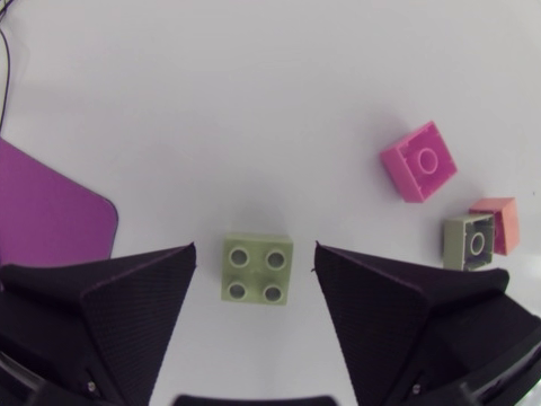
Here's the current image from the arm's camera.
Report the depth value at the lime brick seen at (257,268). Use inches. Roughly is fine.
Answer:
It's about 4 inches away.
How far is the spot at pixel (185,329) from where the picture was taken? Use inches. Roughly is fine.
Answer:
Looks like 5 inches.
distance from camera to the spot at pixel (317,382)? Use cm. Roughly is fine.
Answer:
Maybe 14 centimeters.
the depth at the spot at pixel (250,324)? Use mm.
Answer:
Close to 134 millimeters.
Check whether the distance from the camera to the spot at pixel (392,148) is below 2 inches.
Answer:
nope
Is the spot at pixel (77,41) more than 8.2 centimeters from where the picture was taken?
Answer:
yep
